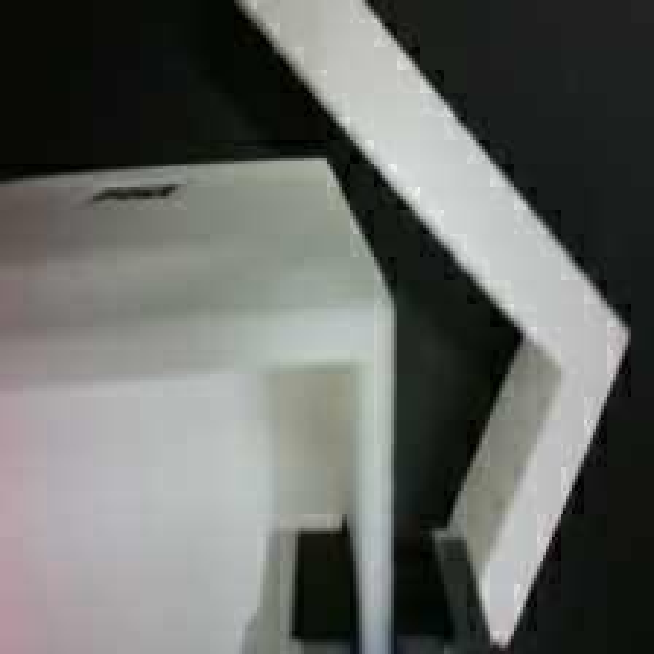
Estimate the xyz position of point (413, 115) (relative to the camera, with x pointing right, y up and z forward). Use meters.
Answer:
(0.027, 0.038, 0.152)

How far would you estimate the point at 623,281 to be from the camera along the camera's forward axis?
0.20 metres

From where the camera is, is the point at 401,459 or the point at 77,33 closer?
the point at 77,33

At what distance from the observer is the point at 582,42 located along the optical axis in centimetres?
18.7

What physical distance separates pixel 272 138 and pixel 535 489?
127 millimetres

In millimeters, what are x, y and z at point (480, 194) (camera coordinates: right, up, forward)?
(51, 25, 159)

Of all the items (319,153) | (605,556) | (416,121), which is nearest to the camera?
(416,121)

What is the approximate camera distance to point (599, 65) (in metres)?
0.19

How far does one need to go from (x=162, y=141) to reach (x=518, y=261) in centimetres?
13.2

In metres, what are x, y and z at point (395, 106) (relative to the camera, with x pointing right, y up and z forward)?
(0.021, 0.040, 0.150)

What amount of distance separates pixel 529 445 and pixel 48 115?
192 mm

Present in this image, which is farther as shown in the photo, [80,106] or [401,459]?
[401,459]

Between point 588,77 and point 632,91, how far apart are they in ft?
0.07

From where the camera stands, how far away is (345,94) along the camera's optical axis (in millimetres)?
148

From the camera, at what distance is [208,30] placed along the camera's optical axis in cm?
16.9

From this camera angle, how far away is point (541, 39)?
185 mm

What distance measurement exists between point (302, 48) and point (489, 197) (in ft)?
0.23

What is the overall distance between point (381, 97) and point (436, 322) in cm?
6.9

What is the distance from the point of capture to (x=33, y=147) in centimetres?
16.6

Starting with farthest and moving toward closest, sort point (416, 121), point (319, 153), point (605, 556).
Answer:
point (605, 556) > point (319, 153) > point (416, 121)

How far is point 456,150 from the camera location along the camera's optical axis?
0.15 m

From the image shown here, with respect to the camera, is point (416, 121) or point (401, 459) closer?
point (416, 121)

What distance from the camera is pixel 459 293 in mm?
196
